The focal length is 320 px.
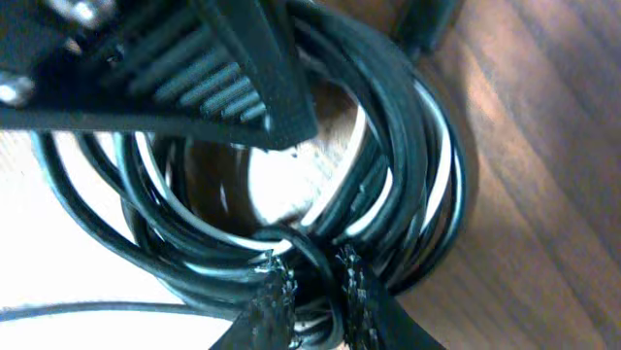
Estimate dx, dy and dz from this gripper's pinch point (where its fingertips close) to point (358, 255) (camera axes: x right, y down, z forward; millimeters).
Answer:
(15, -11, -3)

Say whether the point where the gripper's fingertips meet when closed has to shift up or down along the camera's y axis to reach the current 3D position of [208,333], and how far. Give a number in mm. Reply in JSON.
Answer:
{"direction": "down", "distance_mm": 25}

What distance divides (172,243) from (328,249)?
0.05 m

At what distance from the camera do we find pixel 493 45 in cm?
9.6

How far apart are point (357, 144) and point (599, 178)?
0.07 metres

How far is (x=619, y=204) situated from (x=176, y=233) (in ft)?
0.44

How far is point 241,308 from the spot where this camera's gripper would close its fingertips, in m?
0.02

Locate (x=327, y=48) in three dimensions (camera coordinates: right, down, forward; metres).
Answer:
(0.005, -0.034, 0.086)

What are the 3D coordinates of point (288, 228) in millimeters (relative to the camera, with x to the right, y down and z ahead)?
(-6, 17, 95)

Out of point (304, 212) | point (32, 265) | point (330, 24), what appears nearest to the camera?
point (330, 24)

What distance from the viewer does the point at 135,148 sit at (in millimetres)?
92

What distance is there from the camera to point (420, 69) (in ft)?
0.33

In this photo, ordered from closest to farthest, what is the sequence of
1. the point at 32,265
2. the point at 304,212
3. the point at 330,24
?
the point at 330,24 < the point at 304,212 < the point at 32,265

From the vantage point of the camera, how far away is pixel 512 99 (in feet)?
0.32

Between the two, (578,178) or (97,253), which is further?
(97,253)

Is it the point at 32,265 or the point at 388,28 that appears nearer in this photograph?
the point at 388,28

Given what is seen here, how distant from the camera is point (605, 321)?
9.5cm

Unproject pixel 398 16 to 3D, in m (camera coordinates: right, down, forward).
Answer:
(0.029, -0.050, 0.100)

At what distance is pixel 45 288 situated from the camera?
0.13 m

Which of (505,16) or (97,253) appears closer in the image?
(505,16)

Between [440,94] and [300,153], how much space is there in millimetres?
49

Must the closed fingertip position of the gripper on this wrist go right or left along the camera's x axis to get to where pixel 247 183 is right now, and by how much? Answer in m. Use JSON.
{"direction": "left", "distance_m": 0.021}

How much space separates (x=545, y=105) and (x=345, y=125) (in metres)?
0.06

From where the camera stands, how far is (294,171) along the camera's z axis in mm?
108

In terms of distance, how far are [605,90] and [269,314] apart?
11.3 centimetres

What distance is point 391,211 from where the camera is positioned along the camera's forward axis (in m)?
0.09

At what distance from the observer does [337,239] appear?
9.5 centimetres
